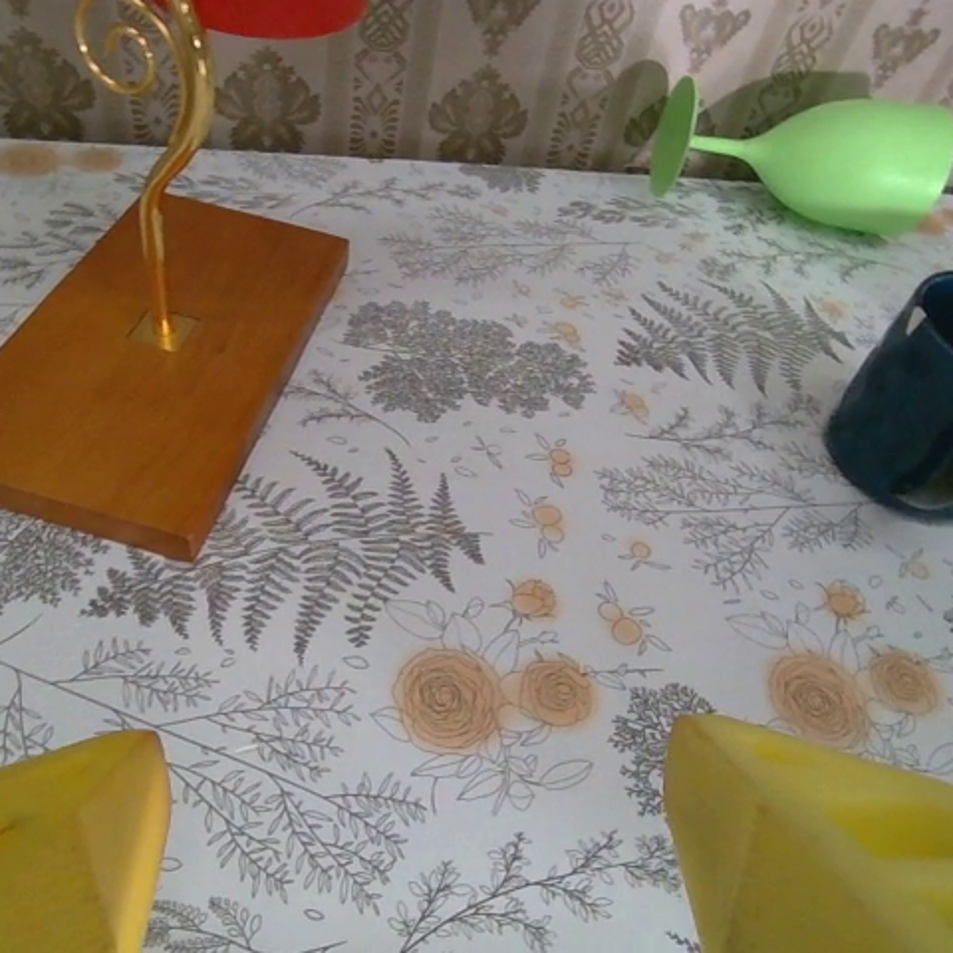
In this image, is the blue mug @ column 932, row 398 less than 0.8 m from the tips of the fingers?
A. Yes
B. No
-> A
